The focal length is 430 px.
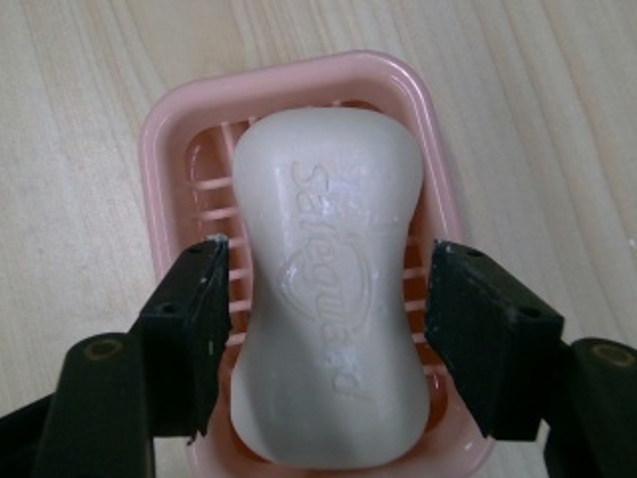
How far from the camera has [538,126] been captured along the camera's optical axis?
0.522 feet

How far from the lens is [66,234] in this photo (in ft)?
0.48

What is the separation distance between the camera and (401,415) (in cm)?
10.4

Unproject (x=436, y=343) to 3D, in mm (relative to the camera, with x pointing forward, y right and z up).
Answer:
(95, 25, -22)

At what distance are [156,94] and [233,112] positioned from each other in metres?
0.05

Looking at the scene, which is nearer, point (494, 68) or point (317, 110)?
point (317, 110)

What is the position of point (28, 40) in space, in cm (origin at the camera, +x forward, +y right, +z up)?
(15.2, -10.8, 7.4)

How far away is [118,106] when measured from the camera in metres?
0.15

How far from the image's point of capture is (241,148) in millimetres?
113

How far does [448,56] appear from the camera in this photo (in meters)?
0.16

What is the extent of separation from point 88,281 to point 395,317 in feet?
0.35

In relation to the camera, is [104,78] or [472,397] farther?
[104,78]

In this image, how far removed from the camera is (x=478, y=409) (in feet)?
0.26

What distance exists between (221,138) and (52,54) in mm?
81

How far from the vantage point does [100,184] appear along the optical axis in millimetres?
149

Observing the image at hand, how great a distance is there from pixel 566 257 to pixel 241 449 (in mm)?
125

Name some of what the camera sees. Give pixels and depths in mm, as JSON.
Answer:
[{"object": "pink soap dish", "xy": [166, 140], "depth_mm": 119}, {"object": "soap bar", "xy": [333, 289], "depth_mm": 101}]

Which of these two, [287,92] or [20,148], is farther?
[20,148]
